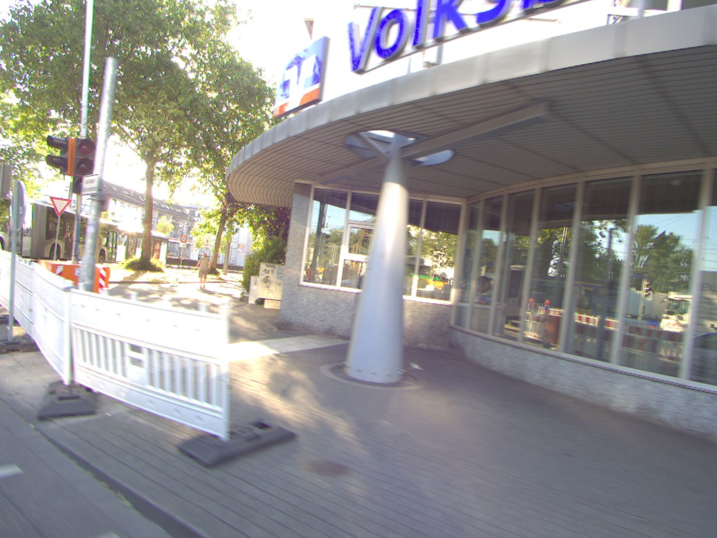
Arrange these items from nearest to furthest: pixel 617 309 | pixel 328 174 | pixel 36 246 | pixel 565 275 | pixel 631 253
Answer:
pixel 631 253
pixel 617 309
pixel 565 275
pixel 328 174
pixel 36 246

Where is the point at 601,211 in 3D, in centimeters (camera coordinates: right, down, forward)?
(345, -79, 634)

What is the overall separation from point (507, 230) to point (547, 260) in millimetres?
857

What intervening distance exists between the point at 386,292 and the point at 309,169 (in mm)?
3277

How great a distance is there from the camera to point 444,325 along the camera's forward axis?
898 cm

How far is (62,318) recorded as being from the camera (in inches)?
172

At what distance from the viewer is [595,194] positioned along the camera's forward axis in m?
6.42

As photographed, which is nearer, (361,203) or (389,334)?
(389,334)

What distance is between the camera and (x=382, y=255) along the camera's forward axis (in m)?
6.06

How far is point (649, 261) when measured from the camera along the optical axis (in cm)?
578

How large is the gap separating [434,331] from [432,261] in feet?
4.56

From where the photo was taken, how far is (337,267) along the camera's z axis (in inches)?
367

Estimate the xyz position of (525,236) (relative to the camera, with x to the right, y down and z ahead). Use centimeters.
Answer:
(282, -53, 751)

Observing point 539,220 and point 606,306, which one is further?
point 539,220

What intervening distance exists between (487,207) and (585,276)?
2361 mm

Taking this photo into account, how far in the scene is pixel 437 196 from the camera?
906 cm

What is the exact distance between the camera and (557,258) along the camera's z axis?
6821mm

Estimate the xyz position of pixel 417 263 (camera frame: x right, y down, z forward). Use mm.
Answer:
(1200, -106, 9004)

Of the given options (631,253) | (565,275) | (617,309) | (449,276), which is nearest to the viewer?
(631,253)

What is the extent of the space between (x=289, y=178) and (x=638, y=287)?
6.38 meters

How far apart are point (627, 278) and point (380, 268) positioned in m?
3.12

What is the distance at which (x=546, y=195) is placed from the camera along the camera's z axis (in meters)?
6.93

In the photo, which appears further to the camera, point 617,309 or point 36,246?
point 36,246
